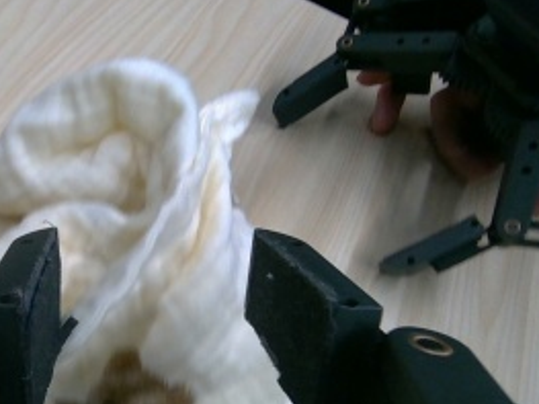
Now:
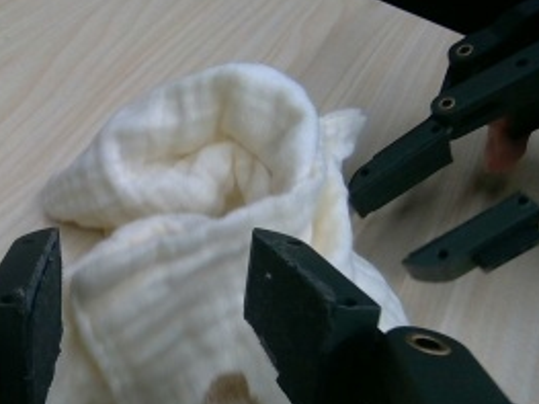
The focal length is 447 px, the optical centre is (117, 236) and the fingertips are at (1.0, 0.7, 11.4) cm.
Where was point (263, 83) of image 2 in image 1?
[144, 79]
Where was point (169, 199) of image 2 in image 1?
[73, 188]
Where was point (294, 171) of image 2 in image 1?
[177, 166]
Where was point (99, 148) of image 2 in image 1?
[6, 143]
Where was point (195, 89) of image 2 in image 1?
[85, 86]
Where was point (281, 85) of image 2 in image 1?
[162, 80]
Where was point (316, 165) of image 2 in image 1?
[198, 156]
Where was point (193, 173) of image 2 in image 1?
[95, 162]
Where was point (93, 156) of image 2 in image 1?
[1, 151]
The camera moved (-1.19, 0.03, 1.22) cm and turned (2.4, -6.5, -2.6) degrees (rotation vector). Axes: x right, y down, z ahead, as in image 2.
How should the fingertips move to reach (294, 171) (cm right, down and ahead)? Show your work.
In image 1: (177, 166)
Lens distortion: small
Without the rotation = (177, 166) rotated by (-2.4, 6.5, 2.6) degrees = (232, 188)
Shift in x = 232 - 294 = -62 px
Pixels from centre = 232 - 117 = 115 px
Depth = (focal length * move right - pixels from centre * move ahead) / shift = (447 * (-1.19) - 115 * 1.22) / (-62) = (-531.93 - 140.3) / (-62) = -672.23 / (-62) = 10.8 cm
Right of the camera = (x - centre x) * depth / focal length = (294 - 117) * 10.8 / 447 = 4.3 cm
Down from the camera = (y - centre y) * depth / focal length = (171 - 236) * 10.8 / 447 = -1.6 cm
Offset = (right, down, depth) - fingertips = (4.3, -1.6, 10.8) - (1.0, 0.7, 11.4) = (3.3, -2.3, -0.6) cm
Between the fingers? no
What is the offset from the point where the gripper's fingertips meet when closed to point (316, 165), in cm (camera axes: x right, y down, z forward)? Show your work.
In image 1: (198, 156)
Lens distortion: small
Without the rotation = (198, 156) rotated by (-2.4, 6.5, 2.6) degrees = (254, 178)
Shift in x = 254 - 316 = -62 px
Pixels from centre = 254 - 117 = 137 px
Depth = (focal length * move right - pixels from centre * move ahead) / shift = (447 * (-1.19) - 137 * 1.22) / (-62) = (-531.93 - 167.14) / (-62) = -699.07 / (-62) = 11.3 cm
Right of the camera = (x - centre x) * depth / focal length = (316 - 117) * 11.3 / 447 = 5.0 cm
Down from the camera = (y - centre y) * depth / focal length = (165 - 236) * 11.3 / 447 = -1.8 cm
Offset = (right, down, depth) - fingertips = (5.0, -1.8, 11.3) - (1.0, 0.7, 11.4) = (4.0, -2.5, -0.1) cm
Between the fingers? no
